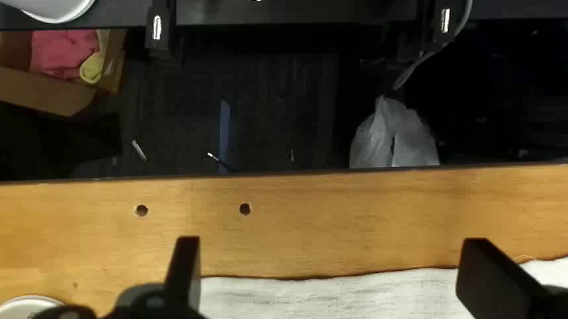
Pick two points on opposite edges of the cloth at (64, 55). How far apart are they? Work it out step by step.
Actual span ≈ 15.0 cm
Opposite edges: (32, 55), (92, 55)
Span in pixels = 92 − 32 = 60 px
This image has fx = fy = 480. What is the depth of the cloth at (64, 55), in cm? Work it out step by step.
Depth = focal length × actual span / span in pixels = 480 × 15.0 / 60 = 120.0 cm
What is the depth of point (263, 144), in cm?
127.1
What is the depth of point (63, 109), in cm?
105.9
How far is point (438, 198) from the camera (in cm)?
37.7
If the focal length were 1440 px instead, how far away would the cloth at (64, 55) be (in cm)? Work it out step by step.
Depth = focal length × actual span / span in pixels = 1440 × 15.0 / 60 = 360.0 cm
